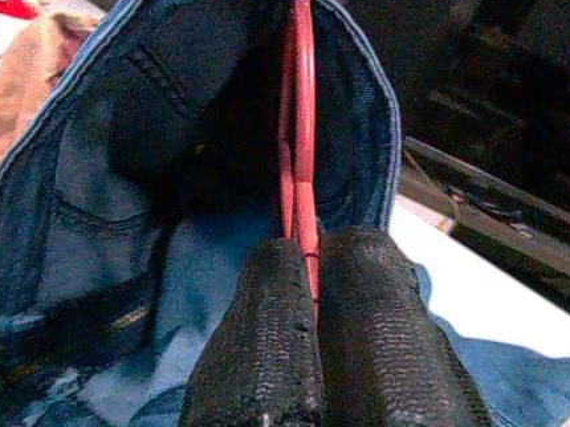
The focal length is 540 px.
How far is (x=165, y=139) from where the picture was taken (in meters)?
0.23

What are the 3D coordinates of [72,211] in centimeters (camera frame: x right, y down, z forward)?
(-9.1, -0.1, 22.8)

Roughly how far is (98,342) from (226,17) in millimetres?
154

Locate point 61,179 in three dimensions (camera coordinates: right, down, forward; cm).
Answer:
(-9.1, -1.4, 21.6)

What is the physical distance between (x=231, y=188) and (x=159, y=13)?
0.10 metres

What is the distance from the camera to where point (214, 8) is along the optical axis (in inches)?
6.99

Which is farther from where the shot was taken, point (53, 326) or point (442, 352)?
point (53, 326)

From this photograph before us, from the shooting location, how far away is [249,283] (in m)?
0.08

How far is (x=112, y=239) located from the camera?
0.818 ft

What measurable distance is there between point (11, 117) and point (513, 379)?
35.7cm

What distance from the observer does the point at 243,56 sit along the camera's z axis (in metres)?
0.20

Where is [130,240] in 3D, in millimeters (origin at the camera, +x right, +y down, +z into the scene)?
(-75, 13, 258)

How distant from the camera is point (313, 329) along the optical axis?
0.226 feet

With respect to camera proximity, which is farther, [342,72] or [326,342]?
[342,72]

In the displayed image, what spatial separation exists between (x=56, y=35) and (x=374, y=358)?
0.993 ft

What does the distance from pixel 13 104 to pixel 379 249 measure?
0.897 feet

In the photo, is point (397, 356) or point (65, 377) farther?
point (65, 377)

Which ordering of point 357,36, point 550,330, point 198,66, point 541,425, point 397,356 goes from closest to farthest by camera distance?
point 397,356
point 357,36
point 198,66
point 541,425
point 550,330

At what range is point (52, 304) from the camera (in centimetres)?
22.9

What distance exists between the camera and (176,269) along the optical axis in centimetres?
25.8

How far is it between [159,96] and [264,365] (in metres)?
0.17

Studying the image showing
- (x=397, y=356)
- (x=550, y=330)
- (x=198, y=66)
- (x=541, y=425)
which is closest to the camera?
(x=397, y=356)

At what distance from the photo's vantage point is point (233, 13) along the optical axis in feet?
0.58
